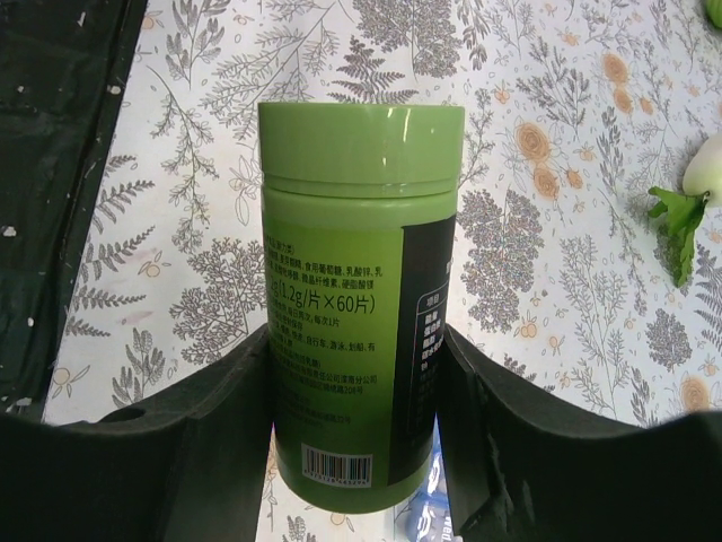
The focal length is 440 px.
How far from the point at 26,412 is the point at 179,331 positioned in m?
0.084

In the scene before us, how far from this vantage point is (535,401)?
0.271 ft

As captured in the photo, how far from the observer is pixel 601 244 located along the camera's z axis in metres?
0.417

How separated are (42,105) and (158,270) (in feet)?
0.401

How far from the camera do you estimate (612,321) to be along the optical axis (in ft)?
1.307

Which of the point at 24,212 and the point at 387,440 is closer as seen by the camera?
the point at 387,440

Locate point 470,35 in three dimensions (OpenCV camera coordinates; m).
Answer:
(0.104, -0.227, 0.416)

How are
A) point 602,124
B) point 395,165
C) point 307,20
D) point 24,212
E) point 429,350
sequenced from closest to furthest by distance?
1. point 395,165
2. point 429,350
3. point 24,212
4. point 307,20
5. point 602,124

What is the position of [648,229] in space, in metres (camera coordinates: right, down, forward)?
(0.292, -0.047, 0.448)

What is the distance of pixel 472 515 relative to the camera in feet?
0.319

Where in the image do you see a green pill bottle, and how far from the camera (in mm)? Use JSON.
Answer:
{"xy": [359, 271], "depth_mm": 96}

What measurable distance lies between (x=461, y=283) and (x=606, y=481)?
0.986 feet

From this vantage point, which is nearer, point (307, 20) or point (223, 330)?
point (223, 330)

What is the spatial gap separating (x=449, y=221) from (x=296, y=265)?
0.037 meters

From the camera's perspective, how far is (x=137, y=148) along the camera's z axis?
277mm

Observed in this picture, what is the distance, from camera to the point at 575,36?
479 mm

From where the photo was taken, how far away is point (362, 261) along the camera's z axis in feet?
0.311

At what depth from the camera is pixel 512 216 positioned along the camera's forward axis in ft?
1.254
